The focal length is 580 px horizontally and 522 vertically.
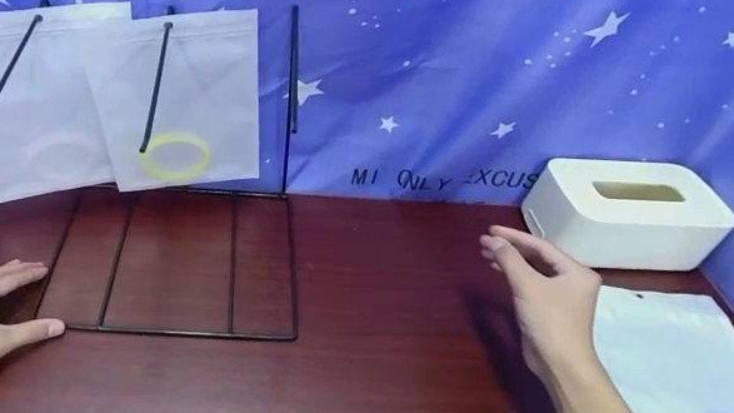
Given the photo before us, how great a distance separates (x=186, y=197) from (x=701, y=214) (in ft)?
1.872

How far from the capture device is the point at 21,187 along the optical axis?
0.560m

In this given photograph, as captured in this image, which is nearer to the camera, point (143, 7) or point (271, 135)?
point (143, 7)

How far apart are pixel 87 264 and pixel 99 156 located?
0.128 metres

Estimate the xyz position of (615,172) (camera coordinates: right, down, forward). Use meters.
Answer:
(0.278, -0.047, 0.739)

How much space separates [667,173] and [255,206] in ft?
1.568

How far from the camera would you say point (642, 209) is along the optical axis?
27.91 inches

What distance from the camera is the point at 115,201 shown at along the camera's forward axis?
663mm

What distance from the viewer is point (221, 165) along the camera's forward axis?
2.079 feet

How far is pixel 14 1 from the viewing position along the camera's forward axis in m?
0.477

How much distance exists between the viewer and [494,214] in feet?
2.622

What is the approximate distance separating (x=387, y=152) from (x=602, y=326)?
0.296 meters

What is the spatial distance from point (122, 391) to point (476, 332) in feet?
1.159

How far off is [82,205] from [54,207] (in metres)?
0.032

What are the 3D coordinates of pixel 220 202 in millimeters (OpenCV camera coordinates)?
(-178, -3, 702)

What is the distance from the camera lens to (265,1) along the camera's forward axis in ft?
1.659

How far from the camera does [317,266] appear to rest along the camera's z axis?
659mm

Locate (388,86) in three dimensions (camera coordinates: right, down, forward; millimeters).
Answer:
(26, -151, 669)

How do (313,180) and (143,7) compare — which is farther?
(313,180)

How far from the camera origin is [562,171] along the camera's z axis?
72.2 centimetres
